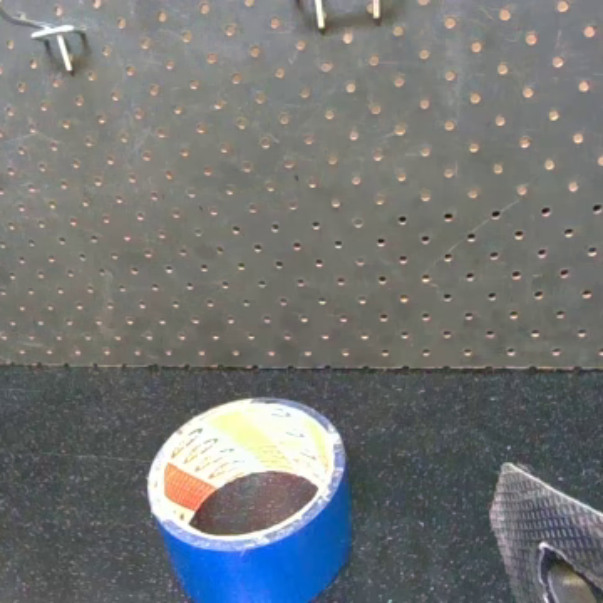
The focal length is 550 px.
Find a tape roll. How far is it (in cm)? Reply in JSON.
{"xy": [257, 550], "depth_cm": 21.4}
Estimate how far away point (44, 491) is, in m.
0.325
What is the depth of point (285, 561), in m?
0.222
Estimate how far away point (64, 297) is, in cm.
41.4
